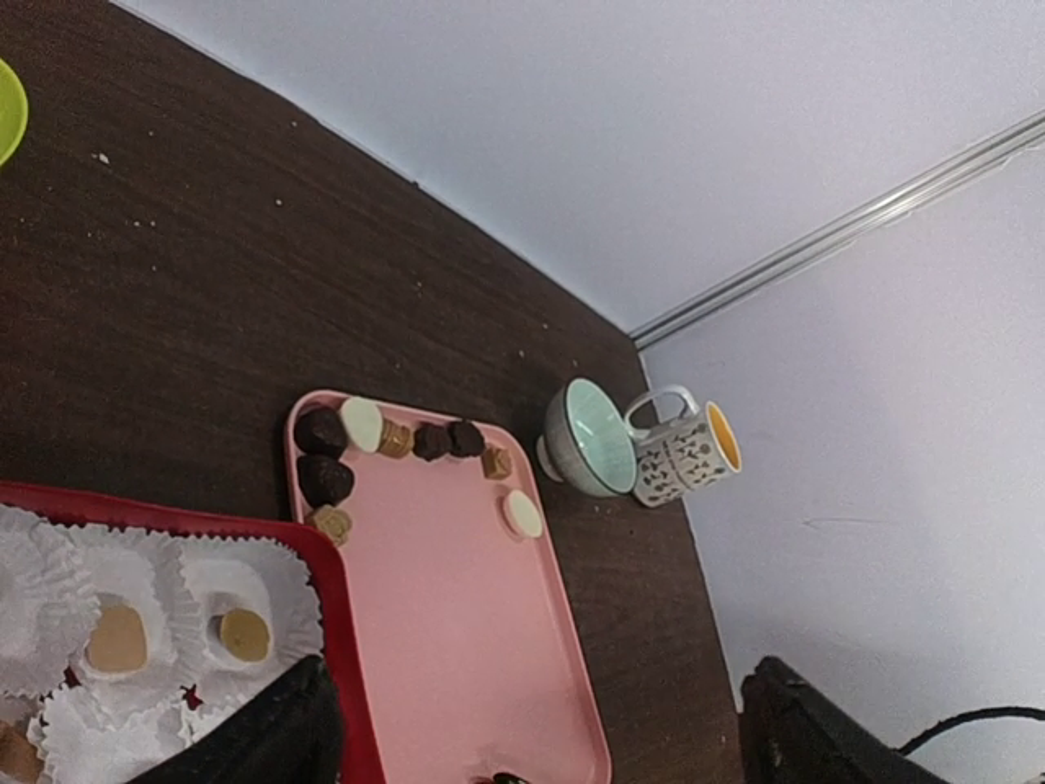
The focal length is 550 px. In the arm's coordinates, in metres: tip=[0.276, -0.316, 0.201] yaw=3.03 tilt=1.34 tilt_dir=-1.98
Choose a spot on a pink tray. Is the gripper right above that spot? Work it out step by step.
Pink tray: at (469, 649)
Spot straight below the gripper: (198, 722)
Offset right in the image ≈ 0.156 m
Offset up in the image ≈ 0.090 m
Image right, in the arm's axes = (cos(yaw), sin(yaw)) = (cos(3.03), sin(3.03)) = (-0.994, 0.111)
Image up, in the arm's axes = (-sin(yaw), cos(yaw)) = (-0.111, -0.994)
Move = offset right · image right + offset up · image up = 0.156 · (-0.994, 0.111) + 0.090 · (-0.111, -0.994) = (-0.165, -0.072) m
Target = tip + move = (0.276, -0.316) + (-0.165, -0.072) = (0.111, -0.388) m
Distance to move = √((-0.165)² + (-0.072)²) = 0.180 m
Lined up (within 0.02 m)? 0.180 ≥ 0.02, so no
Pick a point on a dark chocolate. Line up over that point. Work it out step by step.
Dark chocolate: at (324, 481)
Spot straight below the gripper: (198, 722)
Offset right in the image ≈ 0.023 m
Offset up in the image ≈ 0.139 m
Image right, in the arm's axes = (cos(yaw), sin(yaw)) = (cos(3.03), sin(3.03)) = (-0.994, 0.111)
Image up, in the arm's axes = (-sin(yaw), cos(yaw)) = (-0.111, -0.994)
Move = offset right · image right + offset up · image up = 0.023 · (-0.994, 0.111) + 0.139 · (-0.111, -0.994) = (-0.038, -0.136) m
Target = tip + move = (0.276, -0.316) + (-0.038, -0.136) = (0.238, -0.452) m
Distance to move = √((-0.038)² + (-0.136)²) = 0.141 m
Lined up already (within 0.02 m)? 0.141 ≥ 0.02, so no
